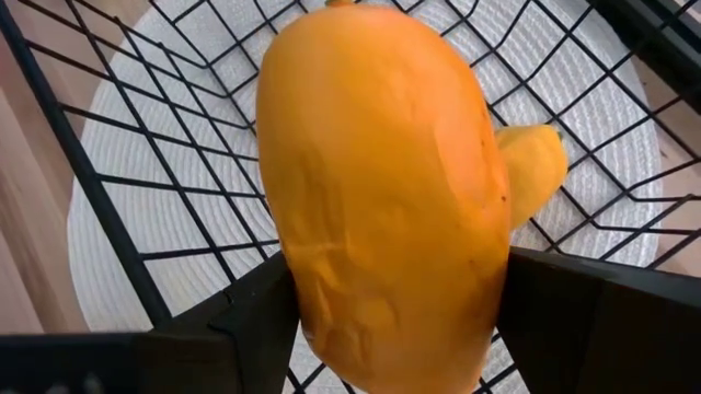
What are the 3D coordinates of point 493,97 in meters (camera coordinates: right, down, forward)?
(0.084, -0.062, 0.219)

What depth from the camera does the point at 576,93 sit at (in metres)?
0.21

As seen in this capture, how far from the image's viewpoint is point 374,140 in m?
0.07

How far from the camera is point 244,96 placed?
24.2cm

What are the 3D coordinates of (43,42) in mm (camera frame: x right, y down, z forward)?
(-246, -122, 275)

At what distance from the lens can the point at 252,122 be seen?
238 mm

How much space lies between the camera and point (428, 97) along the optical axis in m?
0.07

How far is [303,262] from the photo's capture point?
0.270 feet

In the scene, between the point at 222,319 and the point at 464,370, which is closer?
the point at 222,319

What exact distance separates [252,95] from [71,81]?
14.7cm

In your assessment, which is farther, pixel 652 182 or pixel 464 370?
pixel 652 182

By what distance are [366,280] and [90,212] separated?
9.71 inches

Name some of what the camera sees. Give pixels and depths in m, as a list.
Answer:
- orange-yellow mango (382,197): 0.074 m

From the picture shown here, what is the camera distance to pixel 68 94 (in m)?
0.26

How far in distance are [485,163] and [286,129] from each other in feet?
0.14

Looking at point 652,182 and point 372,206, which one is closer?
point 372,206

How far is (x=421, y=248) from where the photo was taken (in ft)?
0.25

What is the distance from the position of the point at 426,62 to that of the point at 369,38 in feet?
0.04
